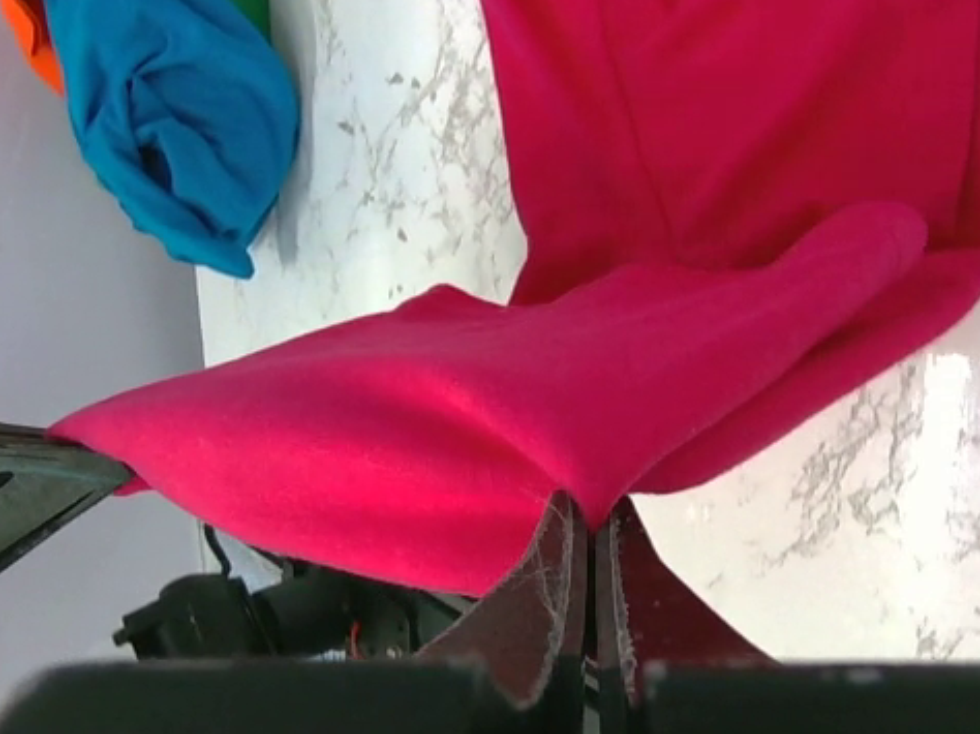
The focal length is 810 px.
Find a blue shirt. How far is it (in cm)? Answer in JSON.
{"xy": [166, 85], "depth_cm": 50.7}
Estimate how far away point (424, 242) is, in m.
0.486
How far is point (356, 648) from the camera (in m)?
0.615
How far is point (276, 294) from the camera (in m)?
0.639
